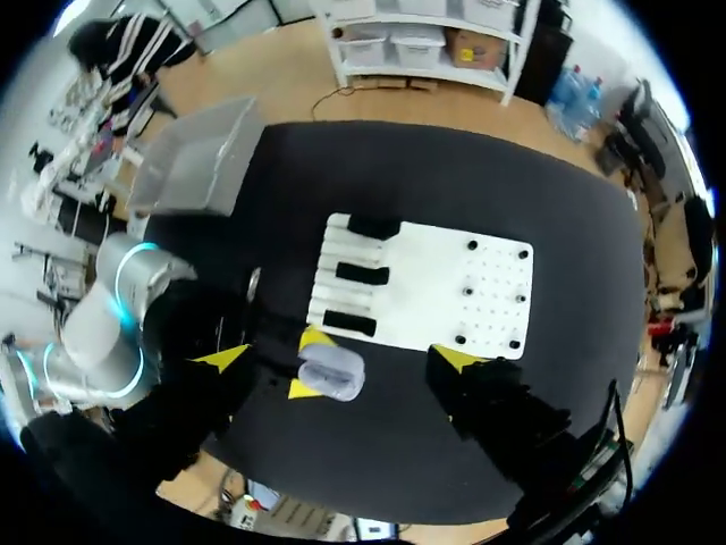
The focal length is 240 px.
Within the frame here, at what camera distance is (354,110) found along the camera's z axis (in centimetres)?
127.8

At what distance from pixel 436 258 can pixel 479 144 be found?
21.4 cm

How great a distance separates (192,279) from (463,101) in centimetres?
166.4

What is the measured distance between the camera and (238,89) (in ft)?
5.40

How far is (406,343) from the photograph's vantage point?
27.9 cm

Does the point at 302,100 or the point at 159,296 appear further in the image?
the point at 302,100

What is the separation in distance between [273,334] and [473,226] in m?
0.28

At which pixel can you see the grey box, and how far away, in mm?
[187, 172], 442 mm

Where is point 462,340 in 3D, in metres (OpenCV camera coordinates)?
(0.138, 0.092, 0.259)

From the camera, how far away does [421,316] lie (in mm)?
281

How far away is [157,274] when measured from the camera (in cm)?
19.1

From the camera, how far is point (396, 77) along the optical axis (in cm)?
121.7

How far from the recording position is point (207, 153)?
43.7cm

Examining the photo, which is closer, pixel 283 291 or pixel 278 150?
pixel 283 291

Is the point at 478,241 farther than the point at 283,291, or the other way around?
the point at 283,291

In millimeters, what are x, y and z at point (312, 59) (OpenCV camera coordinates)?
(-318, -1792, 1506)

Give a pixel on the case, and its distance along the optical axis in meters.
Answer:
(330, 372), 0.162 meters

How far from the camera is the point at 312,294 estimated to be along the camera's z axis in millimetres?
314

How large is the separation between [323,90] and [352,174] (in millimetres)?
1526
